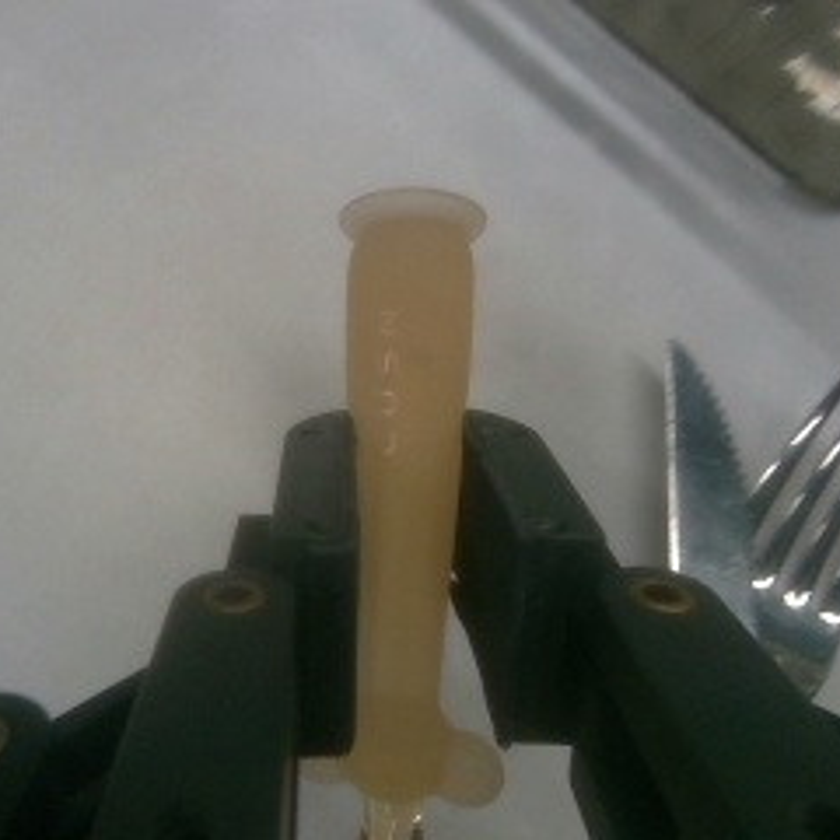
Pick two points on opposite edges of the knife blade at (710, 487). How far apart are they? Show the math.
True size ≈ 1.3 cm
Edges: (671, 489), (744, 487)
Apparent size = sqrt((744 - 671)^2 + (489 - 487)^2) = 73 px
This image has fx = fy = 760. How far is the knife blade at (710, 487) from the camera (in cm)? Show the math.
Depth = focal length * true size / apparent size = 760 * 1.3 / 73 = 13.5 cm
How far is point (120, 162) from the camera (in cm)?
17.1
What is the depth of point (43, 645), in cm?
13.9
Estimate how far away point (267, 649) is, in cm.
6.2
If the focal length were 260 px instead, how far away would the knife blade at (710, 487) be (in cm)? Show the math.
Depth = focal length * true size / apparent size = 260 * 1.3 / 73 = 4.6 cm
